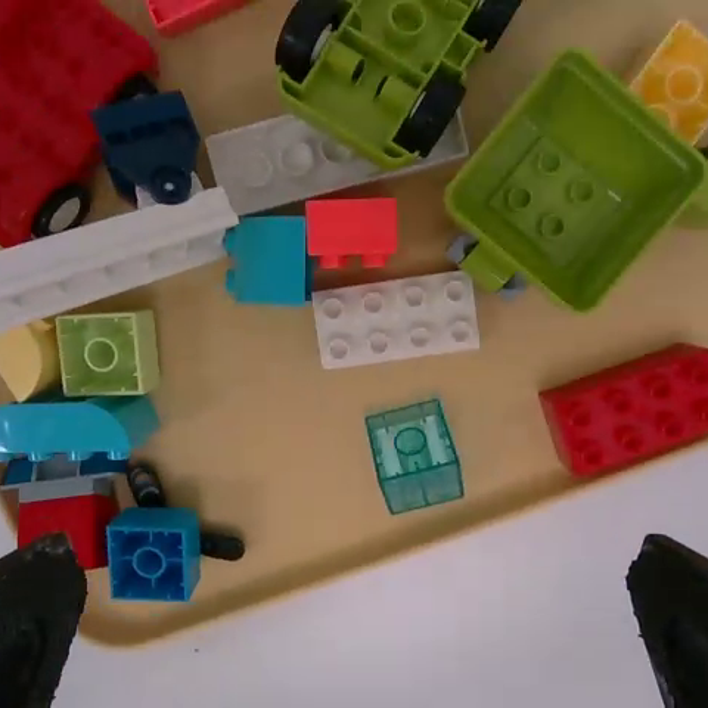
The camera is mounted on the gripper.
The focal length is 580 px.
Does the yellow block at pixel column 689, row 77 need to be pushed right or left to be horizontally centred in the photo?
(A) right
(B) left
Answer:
(B)
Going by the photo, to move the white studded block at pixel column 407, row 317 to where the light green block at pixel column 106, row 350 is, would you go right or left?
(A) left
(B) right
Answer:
(A)
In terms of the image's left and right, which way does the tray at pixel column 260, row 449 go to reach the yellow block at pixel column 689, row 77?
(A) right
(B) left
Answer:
(A)
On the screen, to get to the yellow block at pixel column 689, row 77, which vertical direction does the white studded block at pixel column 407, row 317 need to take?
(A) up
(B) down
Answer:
(A)
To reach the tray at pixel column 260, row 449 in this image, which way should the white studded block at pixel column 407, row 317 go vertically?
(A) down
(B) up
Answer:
(A)
